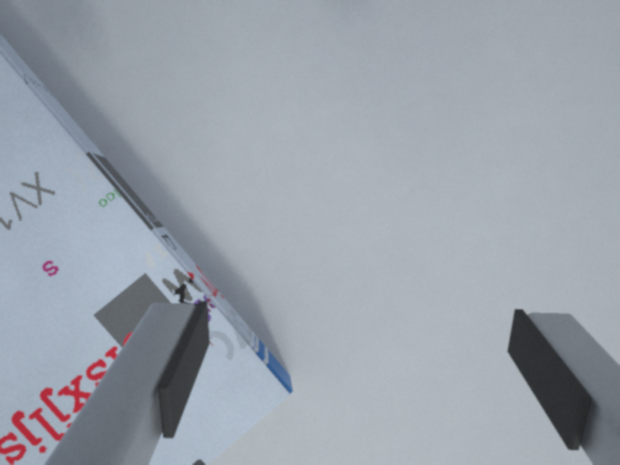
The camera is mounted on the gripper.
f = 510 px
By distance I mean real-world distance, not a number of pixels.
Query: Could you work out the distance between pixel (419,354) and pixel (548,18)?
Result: In the real scene, pixel (419,354) and pixel (548,18) are separated by 113 mm, point to point.
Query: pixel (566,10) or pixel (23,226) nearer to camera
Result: Between pixel (23,226) and pixel (566,10), the nearer to the camera turns out to be pixel (23,226).
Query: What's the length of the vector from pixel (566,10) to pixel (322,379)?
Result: The actual distance between pixel (566,10) and pixel (322,379) is close to 139 mm.
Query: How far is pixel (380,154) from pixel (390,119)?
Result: distance from pixel (380,154) to pixel (390,119) is roughly 11 mm
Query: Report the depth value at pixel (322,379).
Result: From the lens, pixel (322,379) is about 155 mm away.
